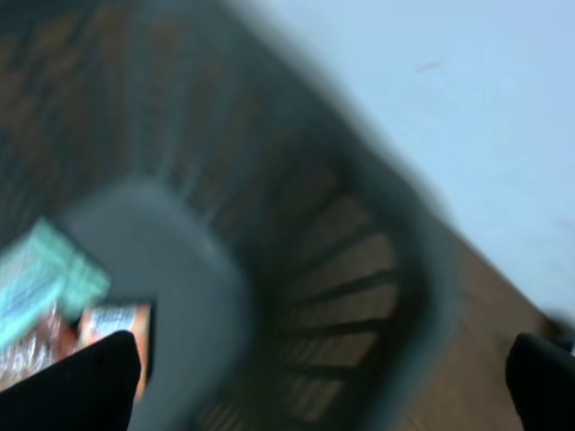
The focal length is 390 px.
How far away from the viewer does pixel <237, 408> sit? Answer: Roughly 377 millimetres from the viewpoint.
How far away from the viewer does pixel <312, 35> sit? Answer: Roughly 543 millimetres from the viewpoint.
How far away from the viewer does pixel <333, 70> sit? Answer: Roughly 560 millimetres from the viewpoint.
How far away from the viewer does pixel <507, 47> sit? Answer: Roughly 395 millimetres from the viewpoint.
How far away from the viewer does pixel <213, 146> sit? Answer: Roughly 388 millimetres from the viewpoint.
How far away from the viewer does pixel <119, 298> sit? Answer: Roughly 386 millimetres from the viewpoint.
